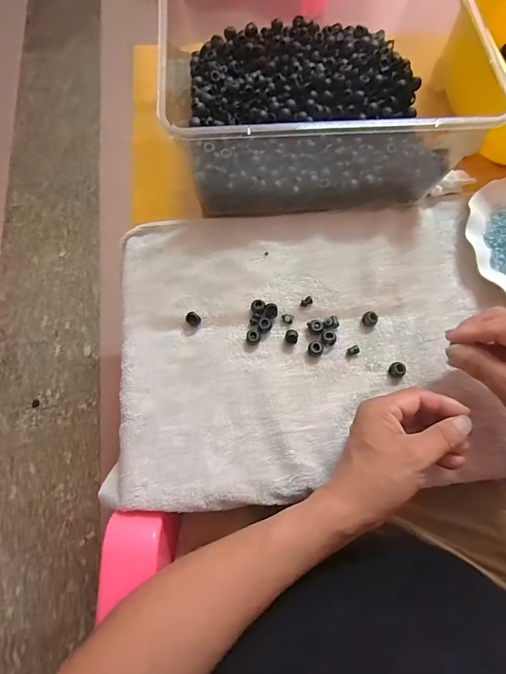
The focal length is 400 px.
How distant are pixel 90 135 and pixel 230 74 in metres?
0.903

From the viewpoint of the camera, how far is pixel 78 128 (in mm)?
1242

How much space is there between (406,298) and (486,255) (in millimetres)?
101

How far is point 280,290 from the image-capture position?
431 mm

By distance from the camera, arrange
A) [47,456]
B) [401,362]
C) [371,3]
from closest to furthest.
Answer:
1. [401,362]
2. [47,456]
3. [371,3]

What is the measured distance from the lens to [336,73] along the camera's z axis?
1.579 feet

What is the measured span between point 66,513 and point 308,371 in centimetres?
68.1

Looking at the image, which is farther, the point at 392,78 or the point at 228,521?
the point at 392,78

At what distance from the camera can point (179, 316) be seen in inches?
16.46

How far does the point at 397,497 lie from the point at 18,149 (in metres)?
1.493

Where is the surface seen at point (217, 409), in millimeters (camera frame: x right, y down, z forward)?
(-34, 70, 385)

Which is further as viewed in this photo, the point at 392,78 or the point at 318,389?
the point at 392,78

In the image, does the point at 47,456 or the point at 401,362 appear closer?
the point at 401,362

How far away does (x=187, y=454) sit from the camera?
369 millimetres

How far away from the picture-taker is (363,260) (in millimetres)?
440

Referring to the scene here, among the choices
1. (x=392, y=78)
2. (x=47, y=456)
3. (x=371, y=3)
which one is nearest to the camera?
(x=392, y=78)

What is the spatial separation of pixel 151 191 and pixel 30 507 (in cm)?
70.1

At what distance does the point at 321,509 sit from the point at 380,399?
0.102 m

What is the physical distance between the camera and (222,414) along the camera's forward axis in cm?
38.4

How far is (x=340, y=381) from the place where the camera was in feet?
1.301

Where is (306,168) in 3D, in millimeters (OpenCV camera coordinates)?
(59, -185, 439)

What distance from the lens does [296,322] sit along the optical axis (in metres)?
0.417

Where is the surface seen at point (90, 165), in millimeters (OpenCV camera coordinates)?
(-465, -491, 1143)
